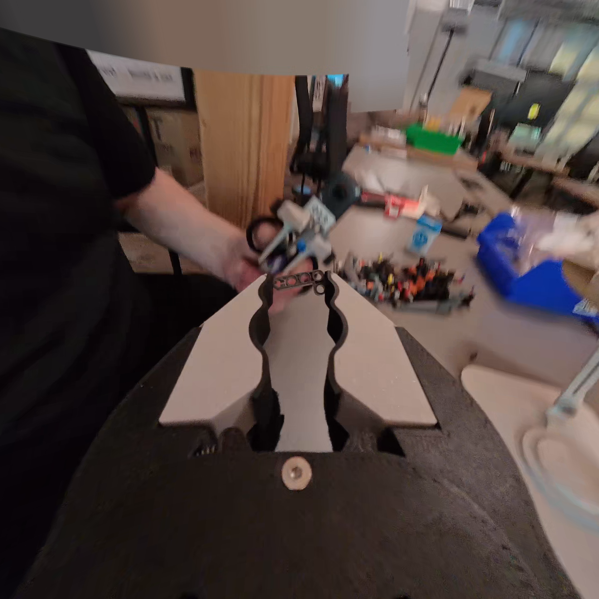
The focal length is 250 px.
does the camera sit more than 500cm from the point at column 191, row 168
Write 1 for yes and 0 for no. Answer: 0
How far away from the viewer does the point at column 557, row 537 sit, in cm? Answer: ~22.0cm.
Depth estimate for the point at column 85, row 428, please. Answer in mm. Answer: ~216mm.
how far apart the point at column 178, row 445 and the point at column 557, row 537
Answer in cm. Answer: ~34.8cm.
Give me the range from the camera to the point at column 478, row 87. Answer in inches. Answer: ~53.2in.
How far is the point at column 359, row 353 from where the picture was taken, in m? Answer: ~0.082m.
